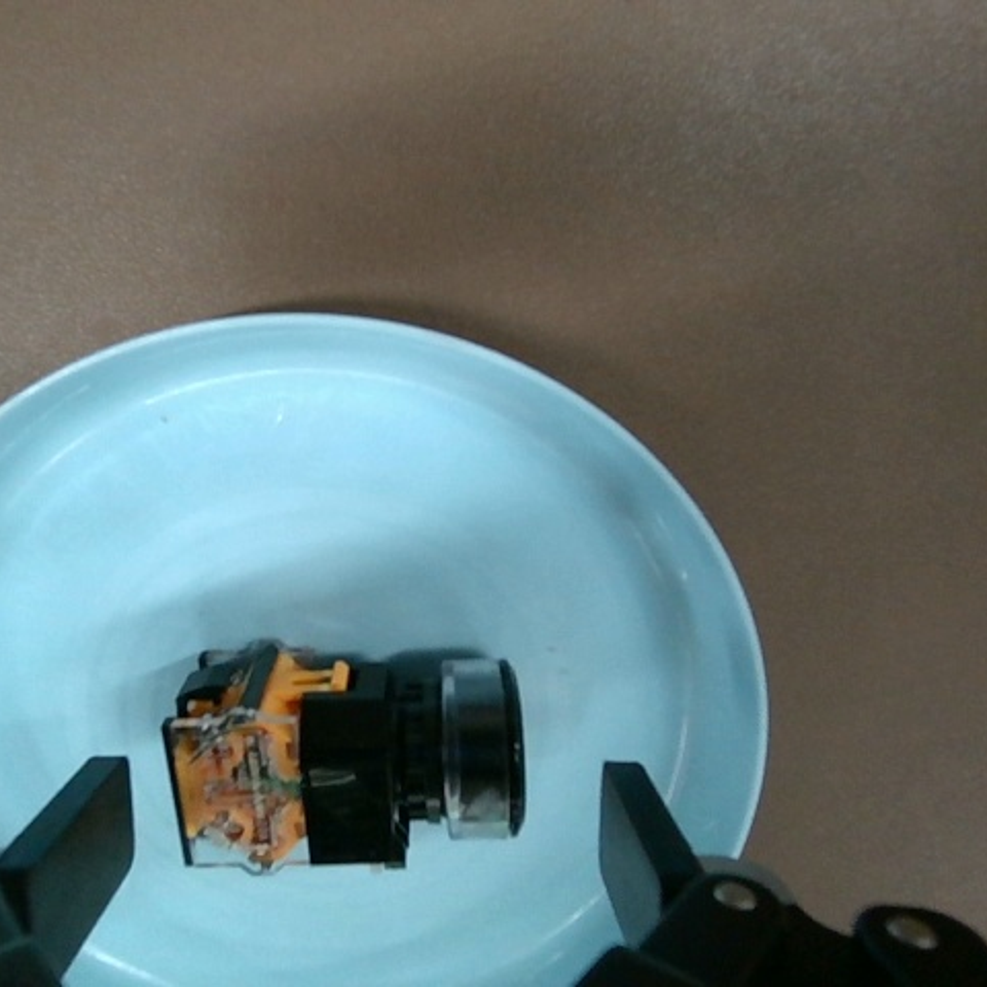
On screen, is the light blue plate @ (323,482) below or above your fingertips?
above

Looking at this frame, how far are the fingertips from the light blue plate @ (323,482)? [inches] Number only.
2.6

